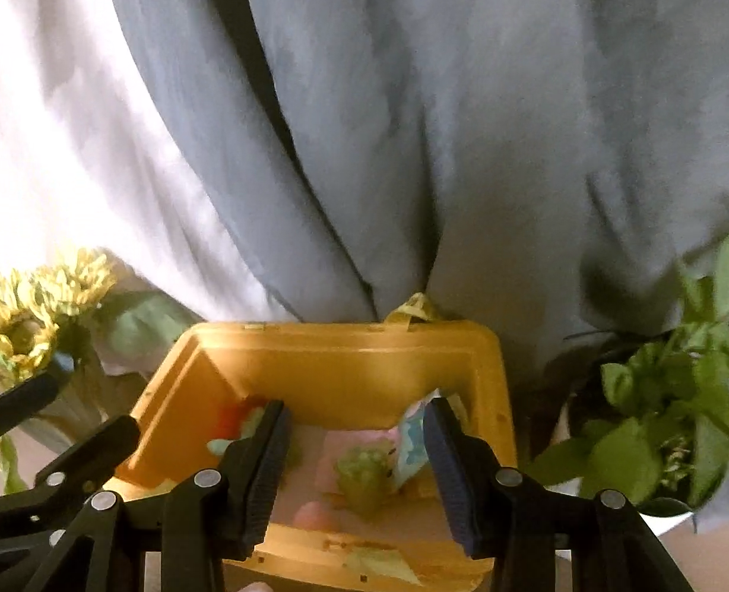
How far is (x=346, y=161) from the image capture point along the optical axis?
0.23 meters

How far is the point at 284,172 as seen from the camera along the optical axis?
9.05 inches

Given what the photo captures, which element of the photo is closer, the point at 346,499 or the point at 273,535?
the point at 273,535

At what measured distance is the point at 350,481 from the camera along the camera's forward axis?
0.937ft

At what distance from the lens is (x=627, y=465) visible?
12.2 cm

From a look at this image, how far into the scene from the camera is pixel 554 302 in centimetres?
23.9

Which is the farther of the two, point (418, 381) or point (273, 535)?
point (418, 381)

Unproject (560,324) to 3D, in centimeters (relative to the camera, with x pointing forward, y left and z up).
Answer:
(25.7, -15.3, -2.1)

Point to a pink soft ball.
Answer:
(311, 513)

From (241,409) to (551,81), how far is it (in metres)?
0.38

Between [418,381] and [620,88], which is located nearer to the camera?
[620,88]

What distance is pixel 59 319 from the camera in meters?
0.24

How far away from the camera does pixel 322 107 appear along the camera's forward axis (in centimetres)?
20.5

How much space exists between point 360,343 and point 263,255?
0.11 metres

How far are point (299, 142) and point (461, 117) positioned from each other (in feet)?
0.36

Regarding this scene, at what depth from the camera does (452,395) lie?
302 mm

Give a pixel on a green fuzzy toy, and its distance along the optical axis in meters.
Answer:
[365, 475], 0.287 meters

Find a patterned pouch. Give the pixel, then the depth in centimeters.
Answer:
(409, 446), 29.0 centimeters

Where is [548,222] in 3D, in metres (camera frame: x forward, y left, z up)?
(0.190, -0.106, 0.043)

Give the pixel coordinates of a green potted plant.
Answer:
[689,407]

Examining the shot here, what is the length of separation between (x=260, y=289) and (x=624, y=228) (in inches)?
14.59

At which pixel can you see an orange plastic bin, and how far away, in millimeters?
(351, 355), 312 millimeters
